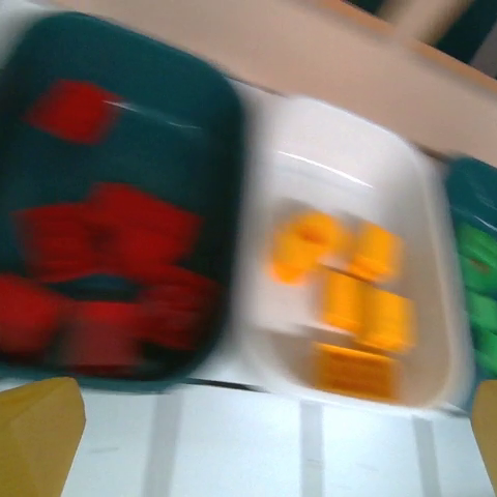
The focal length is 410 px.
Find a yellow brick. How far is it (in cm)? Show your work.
Position in the image: (389, 331)
Opposite edges: (384, 350), (395, 294)
Apparent size = √((395 - 384)² + (350 - 294)²) = 57 px
Actual size ≈ 4.4 cm
Depth = focal length × actual size / apparent size = 410 × 4.4 / 57 = 31.6 cm
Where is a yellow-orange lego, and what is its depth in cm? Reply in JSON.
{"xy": [354, 373], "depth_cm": 28.9}
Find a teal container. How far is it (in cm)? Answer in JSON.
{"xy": [173, 145], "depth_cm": 33.5}
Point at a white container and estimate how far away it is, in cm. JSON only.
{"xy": [320, 157], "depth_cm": 37.6}
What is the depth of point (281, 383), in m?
0.218
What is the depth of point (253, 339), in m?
0.221
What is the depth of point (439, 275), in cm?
31.7
